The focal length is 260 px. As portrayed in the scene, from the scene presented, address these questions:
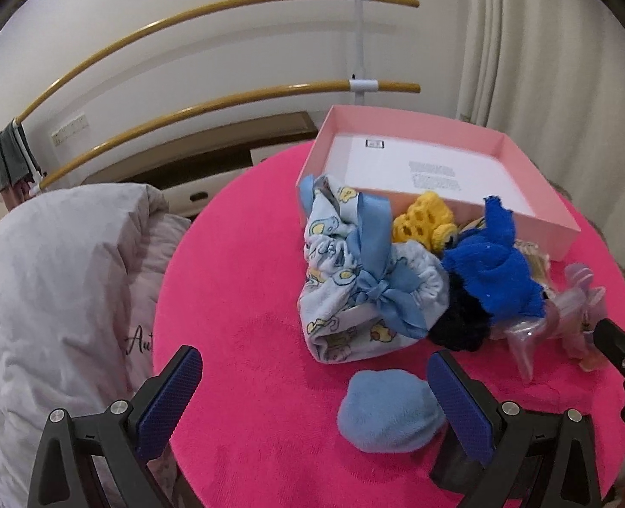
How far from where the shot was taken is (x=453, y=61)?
57.84 inches

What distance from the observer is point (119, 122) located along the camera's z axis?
4.311 ft

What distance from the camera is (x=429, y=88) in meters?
1.681

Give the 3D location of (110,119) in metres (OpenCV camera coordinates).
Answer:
(-1.324, -0.920, 1.266)

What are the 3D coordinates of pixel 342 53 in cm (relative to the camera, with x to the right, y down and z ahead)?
(19.6, -131.5, 142.3)

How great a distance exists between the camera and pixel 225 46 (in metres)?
1.221

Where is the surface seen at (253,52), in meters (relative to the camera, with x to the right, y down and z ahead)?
(-0.350, -1.239, 1.303)

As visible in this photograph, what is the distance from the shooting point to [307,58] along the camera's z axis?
141.3 centimetres

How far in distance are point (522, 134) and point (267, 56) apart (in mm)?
1608

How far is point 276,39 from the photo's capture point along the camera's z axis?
4.172 feet

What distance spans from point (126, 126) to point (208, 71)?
657 mm

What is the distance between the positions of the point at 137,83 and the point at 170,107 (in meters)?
0.307

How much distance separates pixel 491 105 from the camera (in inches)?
50.59

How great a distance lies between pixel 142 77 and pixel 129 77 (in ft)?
0.287

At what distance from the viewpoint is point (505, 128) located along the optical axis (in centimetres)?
129.7

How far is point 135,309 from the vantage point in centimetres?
49.5
